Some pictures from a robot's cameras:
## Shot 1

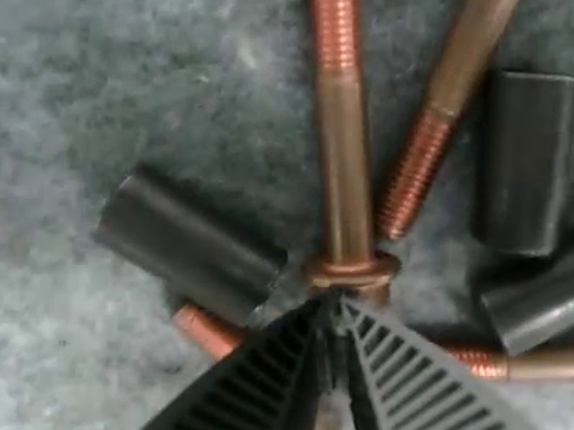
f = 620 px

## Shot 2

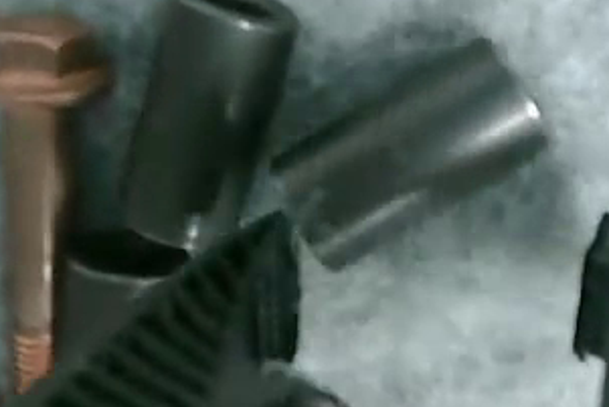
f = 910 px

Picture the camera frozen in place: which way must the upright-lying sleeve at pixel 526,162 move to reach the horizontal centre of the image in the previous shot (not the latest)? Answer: Left.
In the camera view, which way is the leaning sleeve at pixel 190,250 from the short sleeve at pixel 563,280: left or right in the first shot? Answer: Left.
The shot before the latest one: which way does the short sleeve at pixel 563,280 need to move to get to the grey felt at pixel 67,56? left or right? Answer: Left.
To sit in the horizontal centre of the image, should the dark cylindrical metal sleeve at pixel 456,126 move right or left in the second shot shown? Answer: Left.
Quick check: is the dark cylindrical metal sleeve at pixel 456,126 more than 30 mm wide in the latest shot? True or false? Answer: False.
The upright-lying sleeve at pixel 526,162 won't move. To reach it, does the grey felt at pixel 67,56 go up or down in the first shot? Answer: Down.
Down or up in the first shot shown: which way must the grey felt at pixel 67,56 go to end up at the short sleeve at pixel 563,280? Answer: Down.
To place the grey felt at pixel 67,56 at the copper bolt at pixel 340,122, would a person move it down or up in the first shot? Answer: Down.
